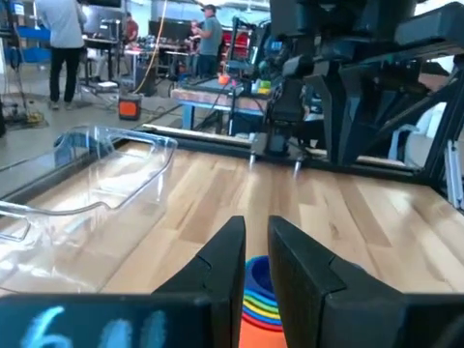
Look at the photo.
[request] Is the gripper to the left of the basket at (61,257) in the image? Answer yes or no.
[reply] No.
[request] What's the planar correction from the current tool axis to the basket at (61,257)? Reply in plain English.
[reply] Move the gripper 206 mm to the left and 154 mm down.
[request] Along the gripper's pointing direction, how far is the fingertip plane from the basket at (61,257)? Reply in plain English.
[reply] 208 mm in the pointing direction.
